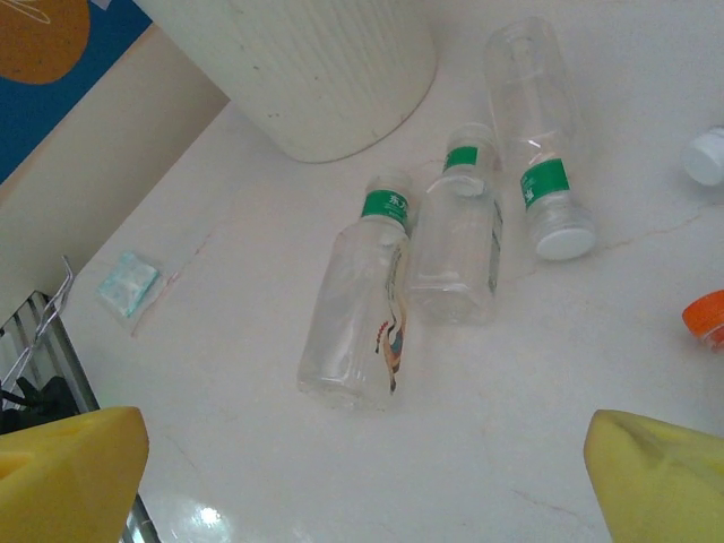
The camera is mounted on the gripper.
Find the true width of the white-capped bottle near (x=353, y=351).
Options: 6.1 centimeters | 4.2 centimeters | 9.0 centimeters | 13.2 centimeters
6.1 centimeters

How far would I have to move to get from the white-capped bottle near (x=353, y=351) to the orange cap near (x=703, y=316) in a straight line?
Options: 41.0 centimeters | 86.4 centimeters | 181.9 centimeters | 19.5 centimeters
19.5 centimeters

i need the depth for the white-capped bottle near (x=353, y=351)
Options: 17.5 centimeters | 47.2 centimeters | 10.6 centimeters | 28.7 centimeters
28.7 centimeters

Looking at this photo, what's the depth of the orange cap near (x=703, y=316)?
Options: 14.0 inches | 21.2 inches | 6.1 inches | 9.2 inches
9.2 inches

